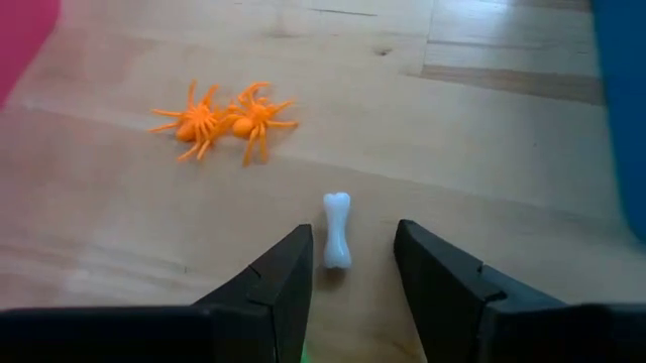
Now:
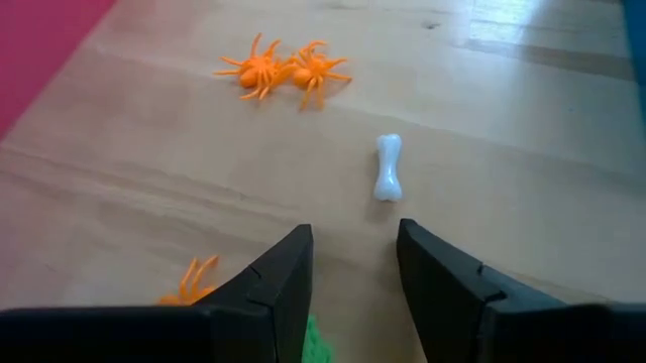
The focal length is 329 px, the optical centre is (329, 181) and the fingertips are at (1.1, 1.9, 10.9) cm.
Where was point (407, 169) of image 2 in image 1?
[359, 227]
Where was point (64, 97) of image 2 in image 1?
out of view
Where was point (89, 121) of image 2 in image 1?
[18, 190]
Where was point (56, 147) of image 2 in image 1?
out of view
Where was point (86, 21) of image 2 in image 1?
[11, 69]
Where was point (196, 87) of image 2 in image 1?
[132, 145]
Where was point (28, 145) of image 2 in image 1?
out of view
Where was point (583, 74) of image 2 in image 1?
[551, 100]
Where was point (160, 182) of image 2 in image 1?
[98, 257]
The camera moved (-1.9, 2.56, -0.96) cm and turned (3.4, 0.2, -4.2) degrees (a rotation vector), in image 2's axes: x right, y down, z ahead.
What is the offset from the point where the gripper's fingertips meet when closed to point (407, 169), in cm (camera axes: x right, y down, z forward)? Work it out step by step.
In image 1: (359, 227)
Lens distortion: small
Without the rotation = (359, 227) rotated by (-3.4, -0.2, 4.2) degrees = (354, 249)
Parallax in y = 249 - 169 = 80 px
Pixels from centre = 249 - 181 = 68 px
Depth = (focal length * move down - pixels from centre * move ahead) / parallax = (329 * 2.56 - 68 * (-0.96)) / 80 = (842.24 - (-65.28)) / 80 = 907.52 / 80 = 11.3 cm
Right of the camera = (x - centre x) * depth / focal length = (407 - 329) * 11.3 / 329 = 2.7 cm
Down from the camera = (y - centre y) * depth / focal length = (169 - 181) * 11.3 / 329 = -0.4 cm
From the fingertips = (right, down, depth) - fingertips = (2.7, -0.4, 11.3) - (1.1, 1.9, 10.9) = (1.6, -2.3, 0.4) cm
Would the fingertips close on that exact spot? no
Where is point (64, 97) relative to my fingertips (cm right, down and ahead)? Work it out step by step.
In image 1: out of view, so can't triangulate
Estimated depth: about 13.1 cm
Right of the camera: about -10.7 cm
Down from the camera: about -3.4 cm
From the fingertips = (right, down, depth) - fingertips = (-10.7, -3.4, 13.1) - (1.1, 1.9, 10.9) = (-11.8, -5.3, 2.2) cm
Would the fingertips close on that exact spot? no
